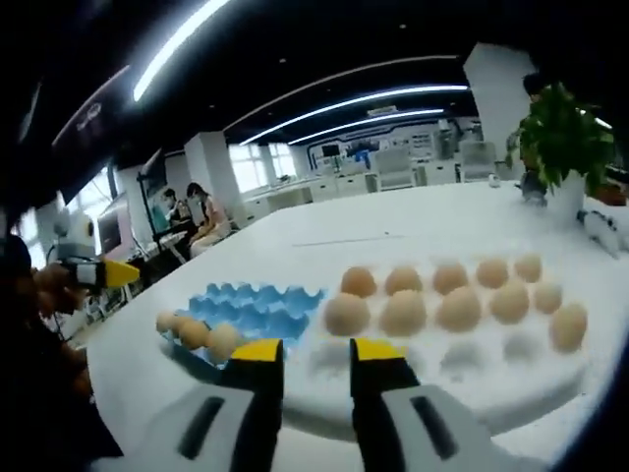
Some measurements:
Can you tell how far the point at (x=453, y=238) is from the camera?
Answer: Somewhere near 32.9cm.
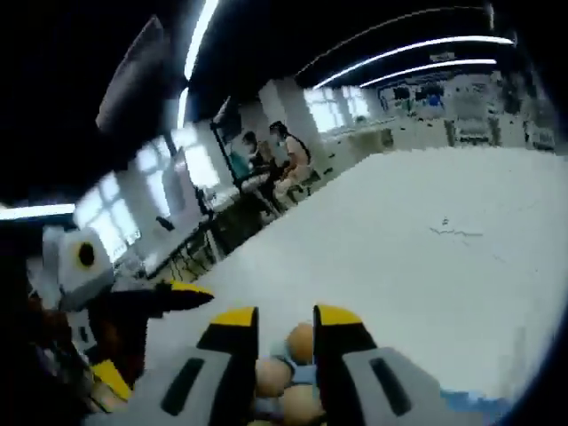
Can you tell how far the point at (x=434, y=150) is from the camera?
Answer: Somewhere near 57.3cm.
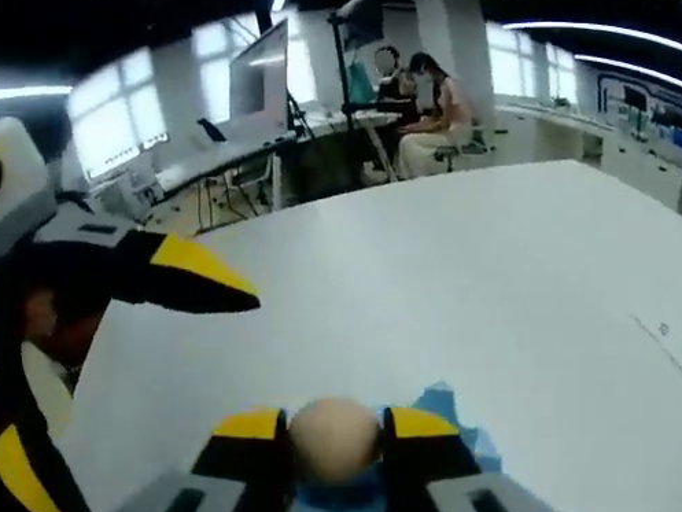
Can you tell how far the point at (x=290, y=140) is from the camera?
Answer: Somewhere near 50.6cm.
